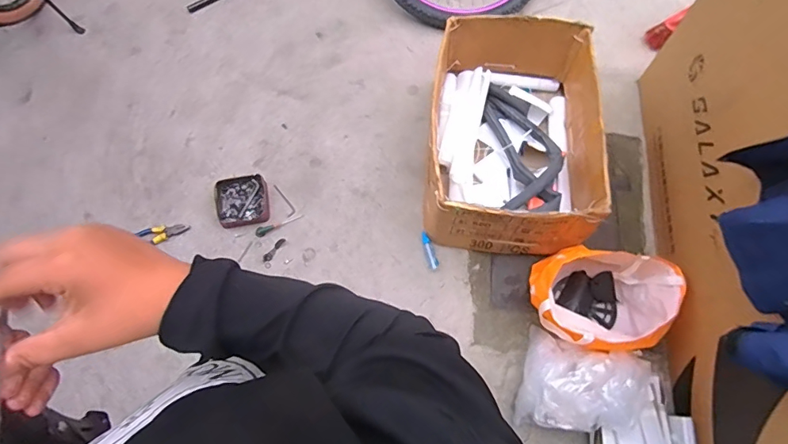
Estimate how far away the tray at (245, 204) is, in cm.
146.7
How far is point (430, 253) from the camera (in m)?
1.41
